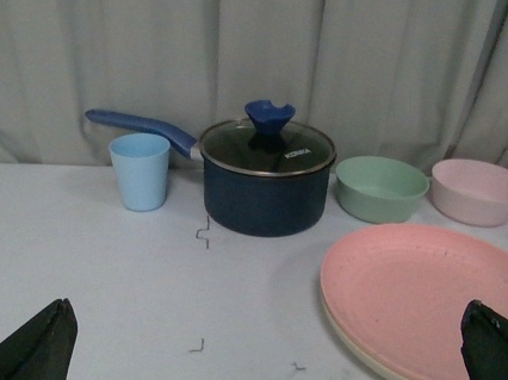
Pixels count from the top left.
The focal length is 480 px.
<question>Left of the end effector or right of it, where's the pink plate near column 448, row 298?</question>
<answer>right</answer>
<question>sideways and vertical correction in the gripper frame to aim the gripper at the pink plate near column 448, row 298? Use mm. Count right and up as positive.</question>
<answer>[224, -247]</answer>
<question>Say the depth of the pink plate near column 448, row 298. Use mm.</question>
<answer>471</answer>
